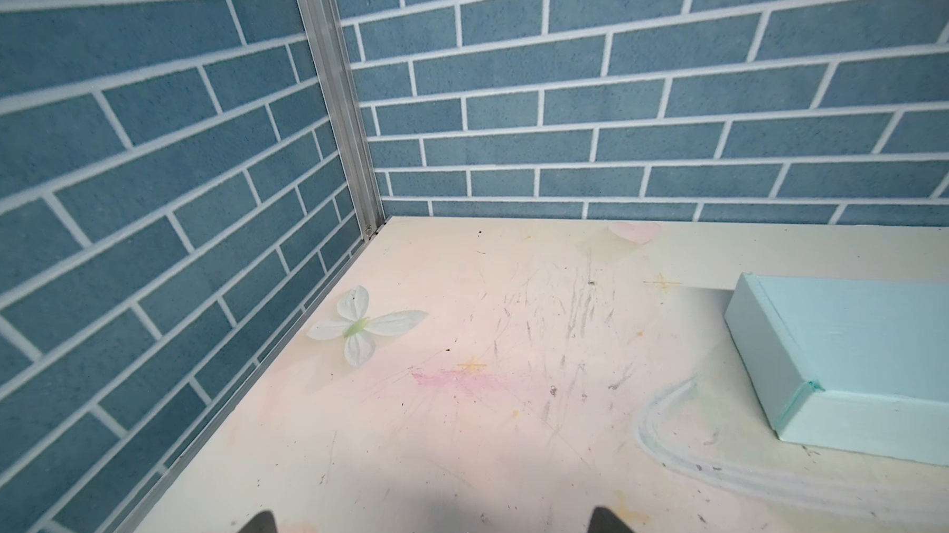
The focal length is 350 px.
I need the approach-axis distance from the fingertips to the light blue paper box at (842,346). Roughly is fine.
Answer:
about 0.11 m
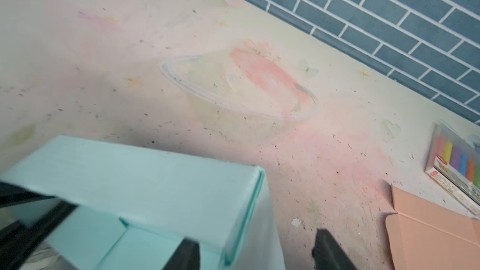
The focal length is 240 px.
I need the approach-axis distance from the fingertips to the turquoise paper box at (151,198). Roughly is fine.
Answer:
about 0.02 m
